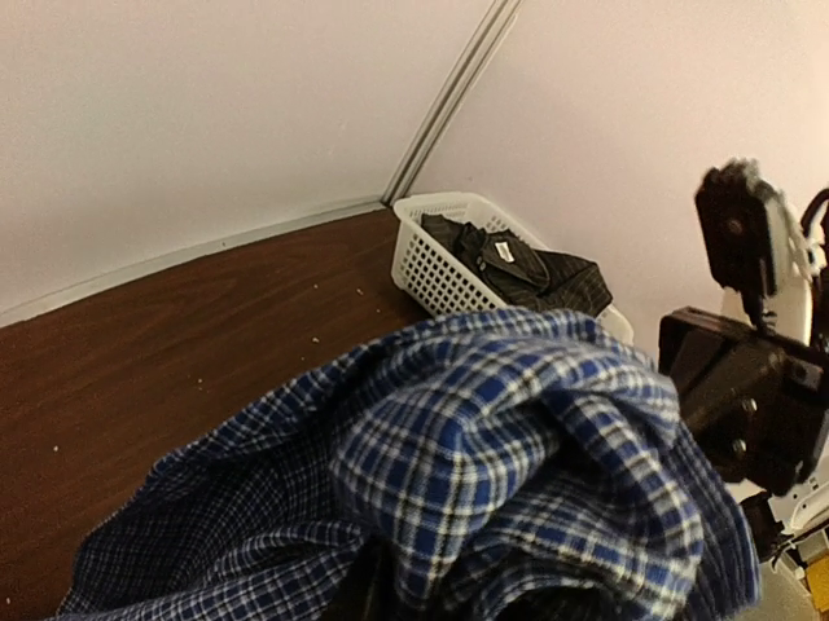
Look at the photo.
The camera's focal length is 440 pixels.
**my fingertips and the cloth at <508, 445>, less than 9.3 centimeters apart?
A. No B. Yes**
B

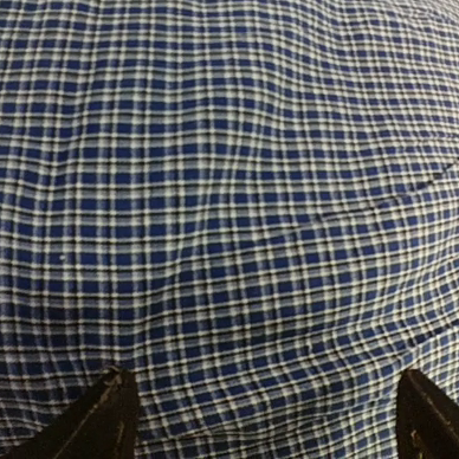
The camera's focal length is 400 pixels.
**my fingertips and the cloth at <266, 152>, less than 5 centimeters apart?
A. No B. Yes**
A

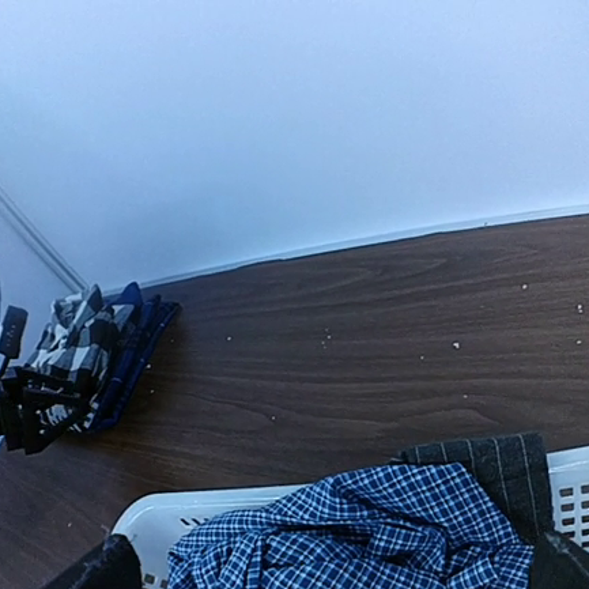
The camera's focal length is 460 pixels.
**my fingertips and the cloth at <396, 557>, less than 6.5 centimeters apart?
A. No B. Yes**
A

